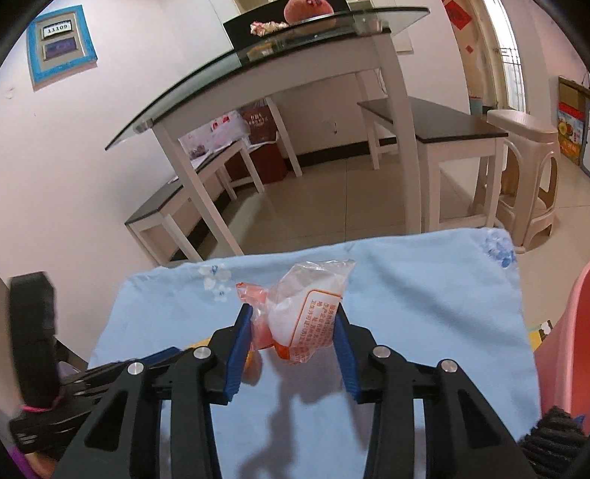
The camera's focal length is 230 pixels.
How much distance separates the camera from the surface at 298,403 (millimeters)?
approx. 130 millimetres
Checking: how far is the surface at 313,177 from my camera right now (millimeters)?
approx. 1582 millimetres
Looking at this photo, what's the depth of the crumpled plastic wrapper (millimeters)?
approx. 110 millimetres
